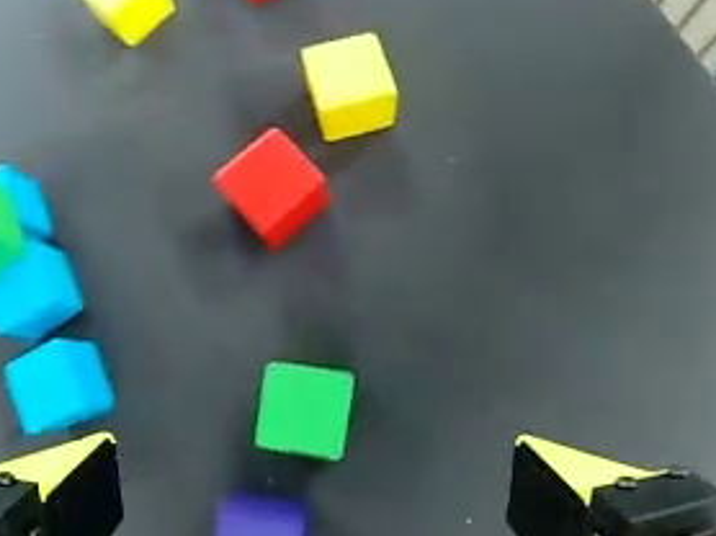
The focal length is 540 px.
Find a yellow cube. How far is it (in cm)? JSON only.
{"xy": [348, 73], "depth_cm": 20.4}
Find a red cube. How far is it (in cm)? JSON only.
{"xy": [274, 184], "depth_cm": 19.8}
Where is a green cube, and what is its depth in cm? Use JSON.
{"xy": [302, 416], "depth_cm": 17.8}
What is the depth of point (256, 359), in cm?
21.4
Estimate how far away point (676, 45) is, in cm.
22.8
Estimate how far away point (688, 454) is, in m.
0.186
